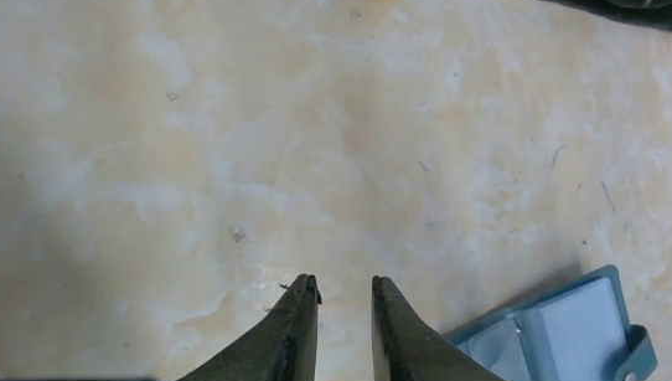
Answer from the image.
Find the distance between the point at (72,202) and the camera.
7.9 inches.
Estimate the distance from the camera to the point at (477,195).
11.6 inches.
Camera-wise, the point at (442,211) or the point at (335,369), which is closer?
The point at (335,369).
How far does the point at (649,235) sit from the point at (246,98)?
11.7 inches.
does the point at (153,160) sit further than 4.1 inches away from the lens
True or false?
True.
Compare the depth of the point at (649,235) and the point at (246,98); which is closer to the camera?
The point at (246,98).
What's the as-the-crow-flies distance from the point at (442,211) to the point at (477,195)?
1.1 inches.
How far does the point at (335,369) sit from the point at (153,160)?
4.8 inches.
